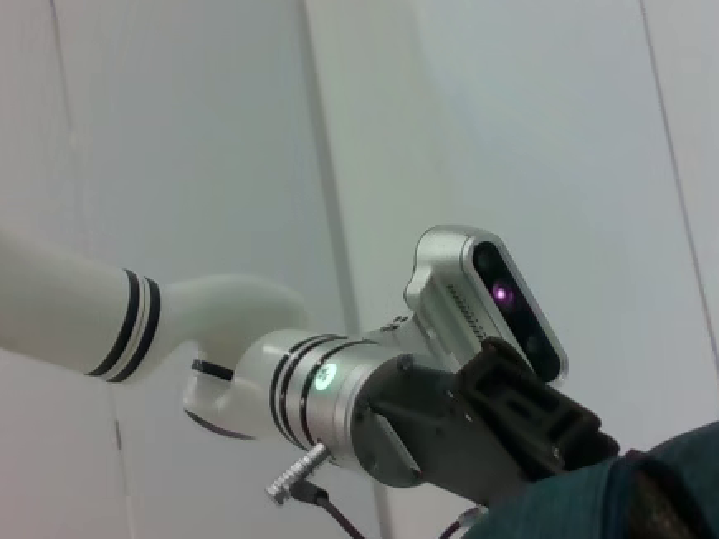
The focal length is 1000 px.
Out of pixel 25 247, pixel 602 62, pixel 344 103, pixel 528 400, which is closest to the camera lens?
pixel 528 400

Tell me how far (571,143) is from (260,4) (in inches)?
29.03

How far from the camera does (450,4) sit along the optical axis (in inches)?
38.45

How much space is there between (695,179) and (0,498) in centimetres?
105.2

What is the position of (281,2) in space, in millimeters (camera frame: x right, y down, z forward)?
(-111, -382, 1435)

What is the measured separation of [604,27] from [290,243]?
71.9 centimetres

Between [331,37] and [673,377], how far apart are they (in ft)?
2.245

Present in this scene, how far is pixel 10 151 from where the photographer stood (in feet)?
4.599

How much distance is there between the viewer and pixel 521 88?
884mm

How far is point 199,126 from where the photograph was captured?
142.0 cm

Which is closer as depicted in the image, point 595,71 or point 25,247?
point 25,247

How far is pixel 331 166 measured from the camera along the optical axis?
1331 mm

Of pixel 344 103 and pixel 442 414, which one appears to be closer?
pixel 442 414

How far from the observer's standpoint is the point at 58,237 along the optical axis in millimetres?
1399

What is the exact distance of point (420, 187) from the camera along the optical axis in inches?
43.05

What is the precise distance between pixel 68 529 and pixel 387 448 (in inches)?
43.34

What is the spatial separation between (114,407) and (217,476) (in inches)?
6.75

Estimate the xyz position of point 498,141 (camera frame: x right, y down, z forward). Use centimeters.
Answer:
(13.0, -12.0, 93.2)

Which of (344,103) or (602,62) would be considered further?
(344,103)

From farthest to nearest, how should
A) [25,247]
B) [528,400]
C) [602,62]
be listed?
[602,62] → [25,247] → [528,400]

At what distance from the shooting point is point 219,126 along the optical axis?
1.419m

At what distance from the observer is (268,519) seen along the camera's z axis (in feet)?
4.660

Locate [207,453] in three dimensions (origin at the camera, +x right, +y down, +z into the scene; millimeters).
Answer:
(-212, 258, 1414)
